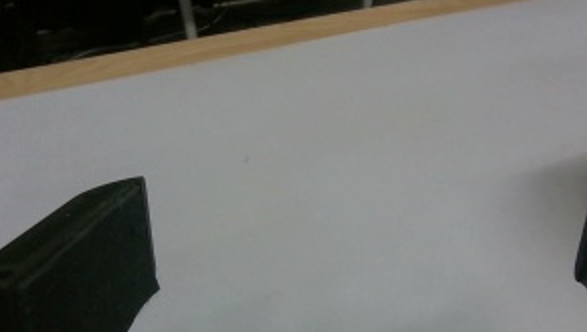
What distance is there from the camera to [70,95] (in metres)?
0.358

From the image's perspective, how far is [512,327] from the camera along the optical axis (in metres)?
0.188

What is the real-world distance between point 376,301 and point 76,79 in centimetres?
34.9

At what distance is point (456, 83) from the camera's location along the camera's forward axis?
35.8cm

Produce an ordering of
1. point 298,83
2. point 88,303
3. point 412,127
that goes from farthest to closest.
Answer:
1. point 298,83
2. point 412,127
3. point 88,303

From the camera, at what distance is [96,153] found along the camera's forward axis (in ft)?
0.985

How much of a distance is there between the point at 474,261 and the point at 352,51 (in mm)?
249

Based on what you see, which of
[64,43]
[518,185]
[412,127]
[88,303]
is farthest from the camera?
[64,43]

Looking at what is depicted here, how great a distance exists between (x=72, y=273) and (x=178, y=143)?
9.57 inches

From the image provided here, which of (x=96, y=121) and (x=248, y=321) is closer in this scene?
(x=248, y=321)

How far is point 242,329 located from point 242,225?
0.063 m

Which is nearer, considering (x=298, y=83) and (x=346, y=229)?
(x=346, y=229)

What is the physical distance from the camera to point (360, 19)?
0.514 metres

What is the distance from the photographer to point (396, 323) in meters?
0.193

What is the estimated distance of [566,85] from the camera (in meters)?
0.351

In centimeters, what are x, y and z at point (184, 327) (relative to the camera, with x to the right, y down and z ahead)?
(-4.9, 7.3, 19.8)

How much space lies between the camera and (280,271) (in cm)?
21.9

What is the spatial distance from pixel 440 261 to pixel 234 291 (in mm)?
105

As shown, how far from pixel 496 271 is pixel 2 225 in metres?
0.269

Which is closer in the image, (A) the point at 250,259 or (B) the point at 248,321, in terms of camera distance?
(B) the point at 248,321

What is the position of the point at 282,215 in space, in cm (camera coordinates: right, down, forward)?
(-0.6, 2.8, 24.9)

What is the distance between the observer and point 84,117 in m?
0.335

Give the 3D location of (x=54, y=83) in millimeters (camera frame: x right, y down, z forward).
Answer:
(-215, -75, 409)
